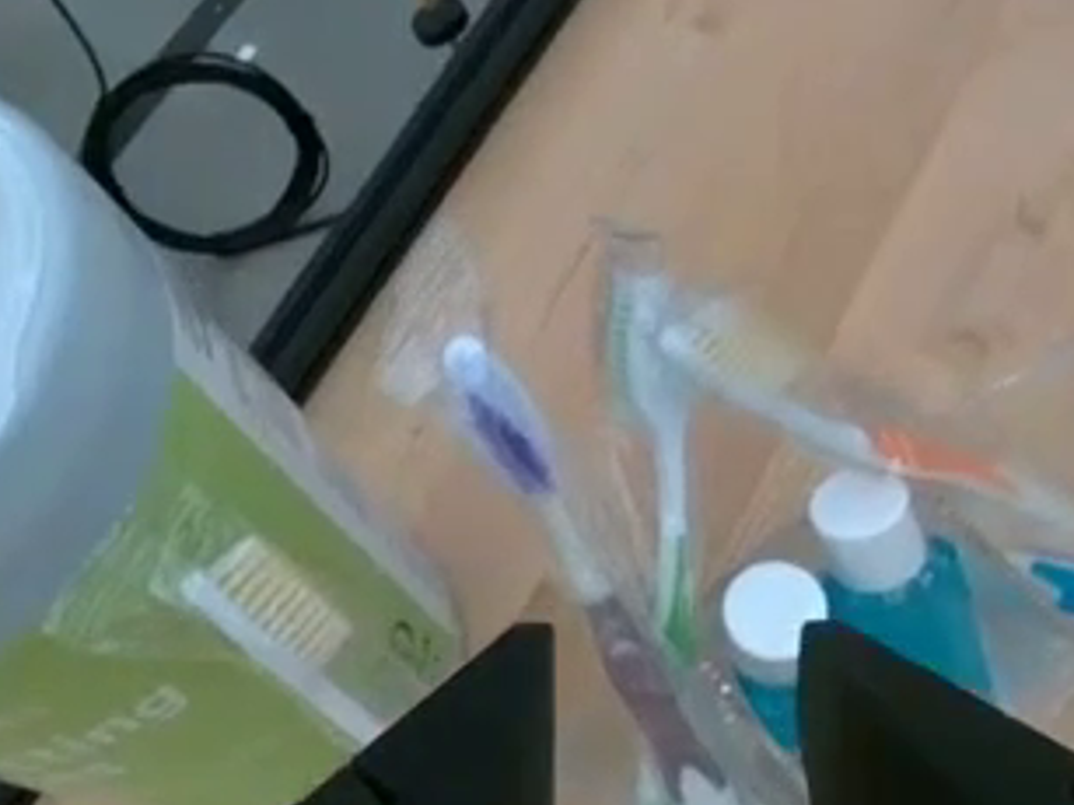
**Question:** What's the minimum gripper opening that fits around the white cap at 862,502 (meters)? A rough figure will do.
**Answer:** 0.02

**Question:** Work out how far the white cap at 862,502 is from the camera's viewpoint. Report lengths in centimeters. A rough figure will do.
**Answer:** 25

